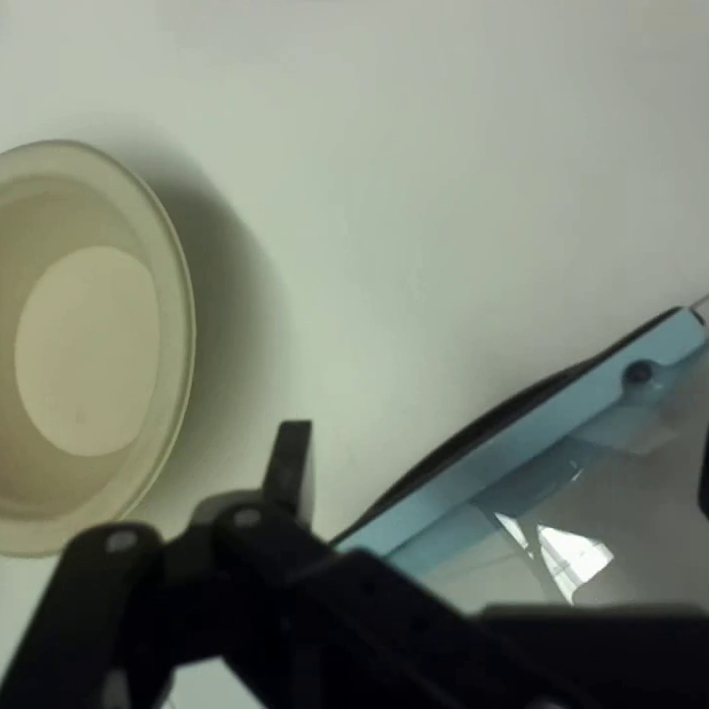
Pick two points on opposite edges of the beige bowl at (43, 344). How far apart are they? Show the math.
Actual span ≈ 15.5 cm
Opposite edges: (38, 555), (46, 143)
Span in pixels = √((46 - 38)² + (555 - 143)²) = 412 px
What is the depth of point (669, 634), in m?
0.092
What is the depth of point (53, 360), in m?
0.317
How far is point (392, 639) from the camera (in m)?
0.083
